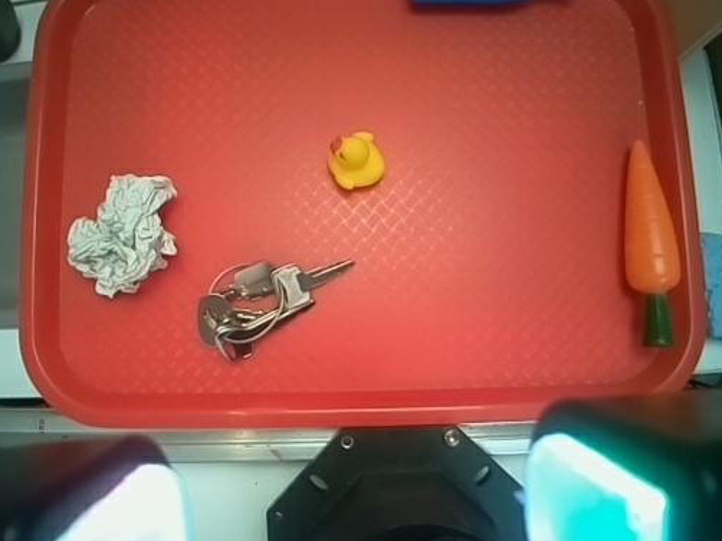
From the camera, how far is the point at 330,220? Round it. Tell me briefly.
About 29 centimeters from the camera.

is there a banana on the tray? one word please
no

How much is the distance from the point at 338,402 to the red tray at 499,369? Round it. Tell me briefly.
10 centimeters

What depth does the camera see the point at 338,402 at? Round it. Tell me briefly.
About 28 centimeters from the camera.

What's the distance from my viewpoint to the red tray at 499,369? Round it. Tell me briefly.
That's 29 centimeters.

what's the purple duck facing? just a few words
the duck is yellow, not purple

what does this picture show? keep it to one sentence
a red tray seen from above with a crumpled piece of white paper, a bunch of keys, a small yellow rubber duck and a toy-looking carrot on it, plus part of a blue object at the top edge.

